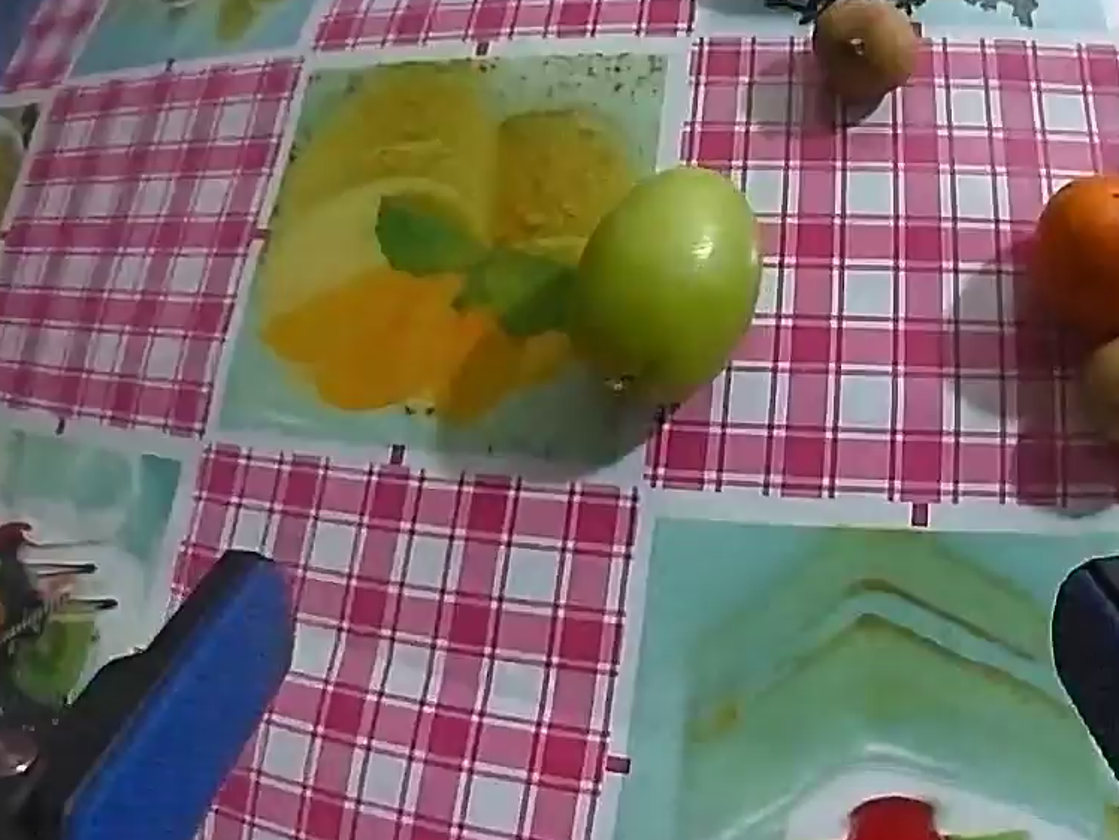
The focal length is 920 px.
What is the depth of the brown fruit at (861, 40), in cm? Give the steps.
True size ~ 2.6 cm
Edges: (834, 0), (893, 88)
Size in the image = sqrt((893 - 834)**2 + (88 - 0)**2) = 106 px
Distance from the camera = focal length * true size / size in the image = 920 * 2.6 / 106 = 22.6 cm
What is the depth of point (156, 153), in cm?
26.8
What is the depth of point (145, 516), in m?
0.217
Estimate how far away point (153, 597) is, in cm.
20.6
